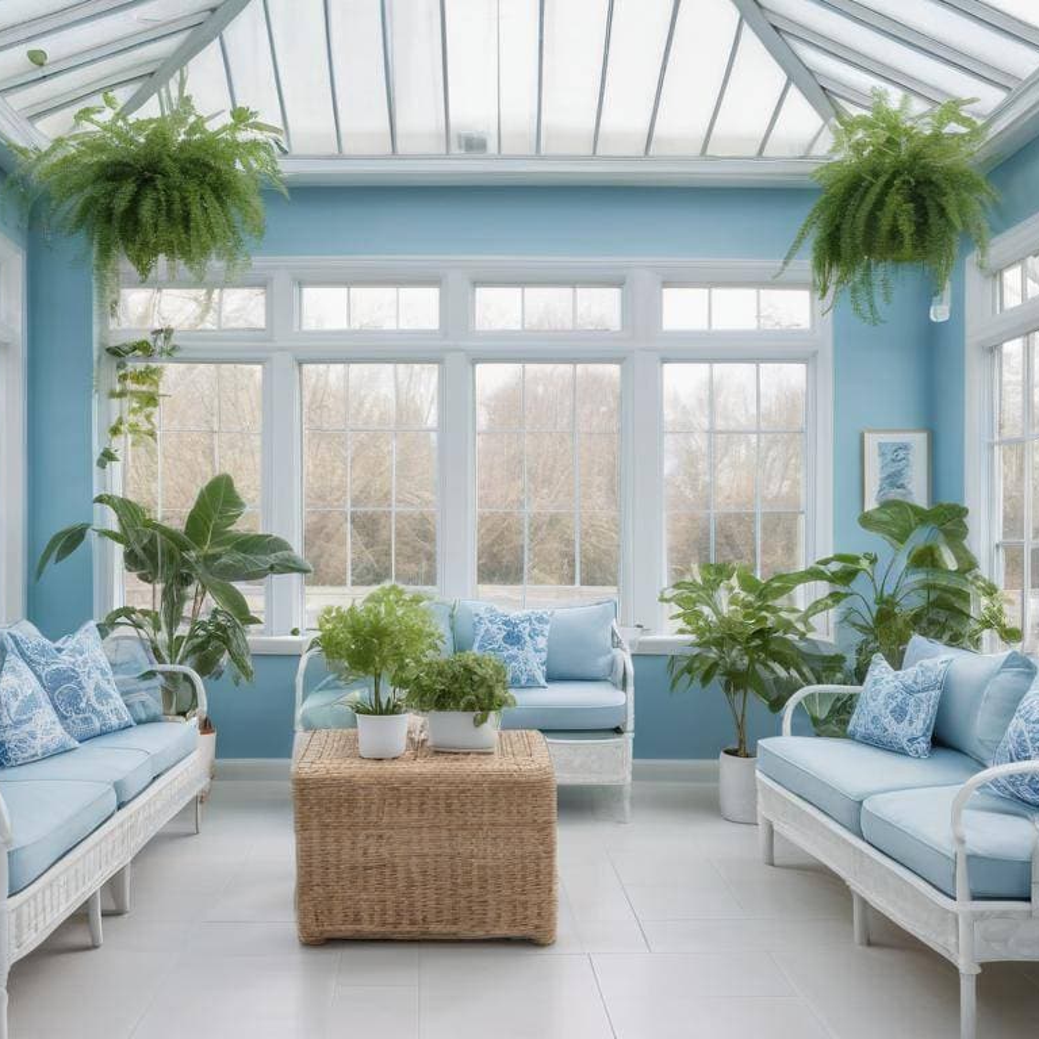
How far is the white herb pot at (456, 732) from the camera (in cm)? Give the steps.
Edge pixels: (425, 732), (498, 733)
Real size ≈ 24.6 cm
Size in the image = √((498 - 425)² + (733 - 732)²) = 73 px
Focal length ≈ 1070 px
Distance from the camera = focal length × real size / size in the image = 1070 × 24.6 / 73 = 360.6 cm
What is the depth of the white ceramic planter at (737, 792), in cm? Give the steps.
Edge pixels: (737, 753), (738, 823)
Real size ≈ 32.5 cm
Size in the image = √((738 - 737)² + (823 - 753)²) = 70 px
Distance from the camera = focal length × real size / size in the image = 1070 × 32.5 / 70 = 496.8 cm
